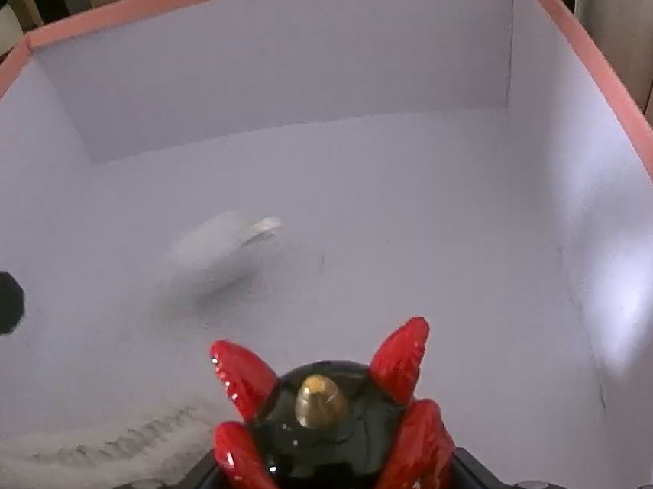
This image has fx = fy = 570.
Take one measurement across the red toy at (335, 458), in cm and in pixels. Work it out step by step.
True size ≈ 4.9 cm
Endpoints: (224, 472), (453, 445)
Size in the image = √((453 - 224)² + (472 - 445)²) = 231 px
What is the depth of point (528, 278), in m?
0.28
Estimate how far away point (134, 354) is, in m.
0.28
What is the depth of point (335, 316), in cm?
28.0
